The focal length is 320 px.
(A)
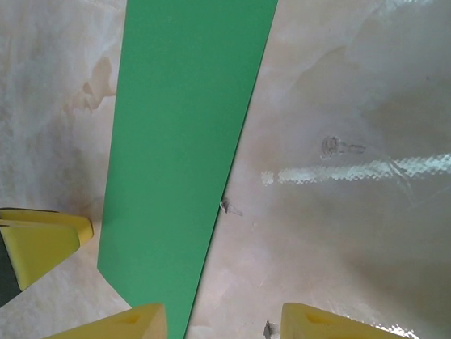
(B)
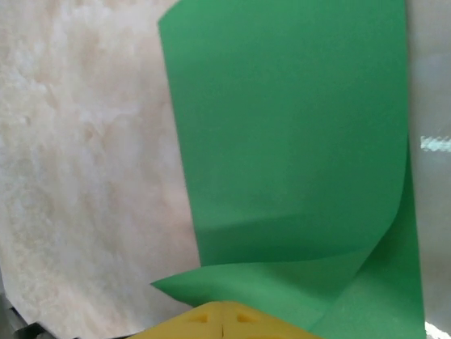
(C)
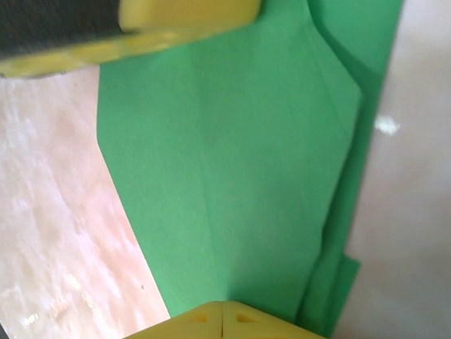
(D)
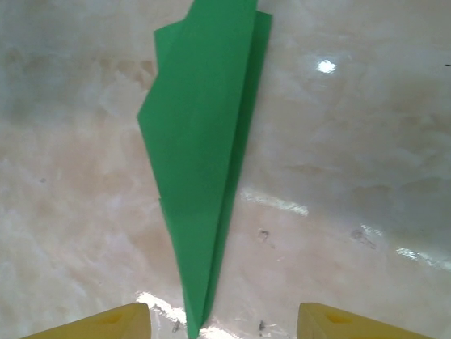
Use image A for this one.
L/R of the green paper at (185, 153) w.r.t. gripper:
Left.
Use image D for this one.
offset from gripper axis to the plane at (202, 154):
Left: 1.3 centimeters, up: 0.8 centimeters.
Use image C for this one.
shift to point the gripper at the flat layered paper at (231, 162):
Right: 0.2 centimeters, up: 4.3 centimeters.
